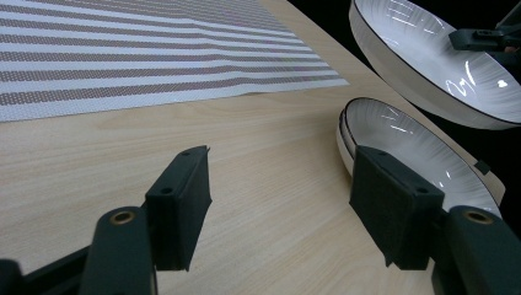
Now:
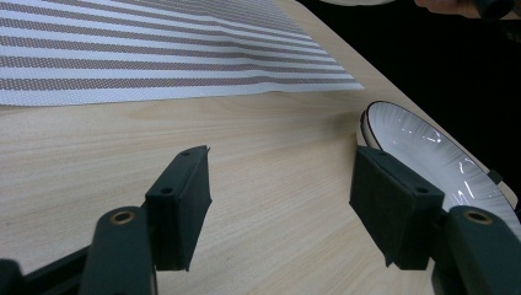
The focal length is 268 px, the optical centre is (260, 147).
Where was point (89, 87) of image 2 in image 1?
[55, 99]
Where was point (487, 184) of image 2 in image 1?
[470, 177]
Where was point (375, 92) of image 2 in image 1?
[361, 88]
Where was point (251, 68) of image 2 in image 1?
[229, 69]
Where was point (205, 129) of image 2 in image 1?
[179, 136]
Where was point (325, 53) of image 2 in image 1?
[309, 50]
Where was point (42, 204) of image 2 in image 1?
[0, 223]
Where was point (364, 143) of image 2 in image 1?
[342, 141]
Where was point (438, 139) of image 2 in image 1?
[421, 133]
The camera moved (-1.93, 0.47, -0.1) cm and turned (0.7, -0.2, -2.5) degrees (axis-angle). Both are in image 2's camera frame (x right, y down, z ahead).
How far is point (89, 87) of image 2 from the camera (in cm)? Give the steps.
Same point in image 1: (55, 99)
Lens distortion: small
Without the rotation = (55, 99) rotated by (-0.7, 0.2, 2.5) degrees = (59, 94)
Shift in x = 59 - 89 = -30 px
Pixels from centre = 59 - 260 = -201 px
Depth = (focal length * move right - pixels from centre * move ahead) / shift = (268 * (-1.93) - (-201) * (-0.1)) / (-30) = (-517.24 - 20.1) / (-30) = -537.34 / (-30) = 17.9 cm
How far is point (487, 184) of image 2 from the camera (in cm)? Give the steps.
Same point in image 1: (470, 177)
Lens distortion: small
Without the rotation = (470, 177) rotated by (-0.7, 0.2, 2.5) degrees = (470, 190)
Shift in x = 470 - 487 = -17 px
Pixels from centre = 470 - 260 = 210 px
Depth = (focal length * move right - pixels from centre * move ahead) / shift = (268 * (-1.93) - 210 * (-0.1)) / (-17) = (-517.24 - (-21)) / (-17) = -496.24 / (-17) = 29.2 cm
